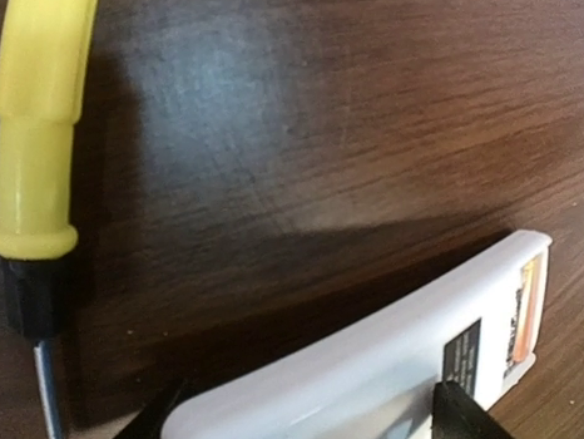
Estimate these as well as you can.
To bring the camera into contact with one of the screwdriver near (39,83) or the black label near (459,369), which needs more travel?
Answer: The black label.
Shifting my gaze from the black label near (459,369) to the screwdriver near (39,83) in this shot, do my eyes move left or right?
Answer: Left.
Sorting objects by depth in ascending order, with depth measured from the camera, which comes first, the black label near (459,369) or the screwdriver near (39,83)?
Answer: The screwdriver.
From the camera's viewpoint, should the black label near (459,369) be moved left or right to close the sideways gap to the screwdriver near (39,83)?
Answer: Left.
